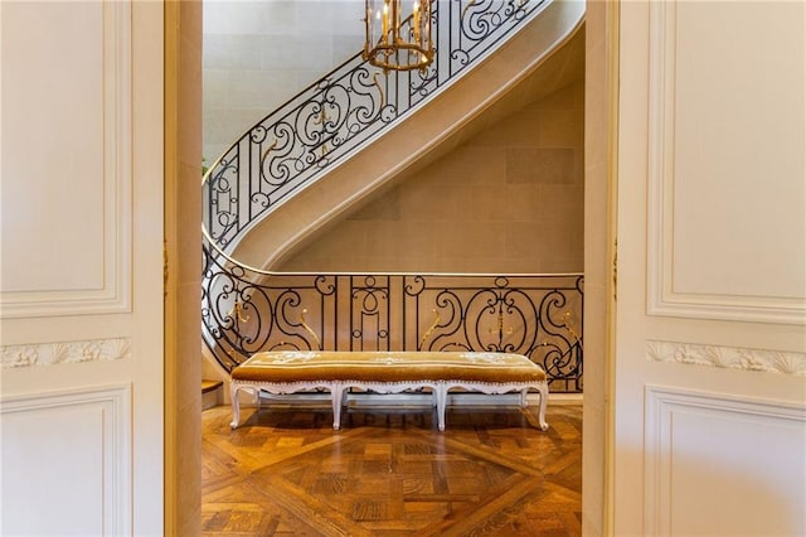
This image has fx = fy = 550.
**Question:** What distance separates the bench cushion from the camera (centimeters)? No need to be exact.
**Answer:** 376

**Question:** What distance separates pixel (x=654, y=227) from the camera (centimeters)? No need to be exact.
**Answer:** 176

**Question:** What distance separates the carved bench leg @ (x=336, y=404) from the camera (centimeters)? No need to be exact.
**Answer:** 371

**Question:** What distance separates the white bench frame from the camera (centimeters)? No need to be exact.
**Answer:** 373

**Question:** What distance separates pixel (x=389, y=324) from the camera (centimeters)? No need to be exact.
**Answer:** 528

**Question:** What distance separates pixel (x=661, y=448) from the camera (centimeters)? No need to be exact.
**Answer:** 176

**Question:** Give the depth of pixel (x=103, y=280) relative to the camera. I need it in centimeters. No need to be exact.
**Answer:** 175

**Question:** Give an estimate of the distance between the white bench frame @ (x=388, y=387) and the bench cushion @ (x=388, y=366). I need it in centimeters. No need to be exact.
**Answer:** 14

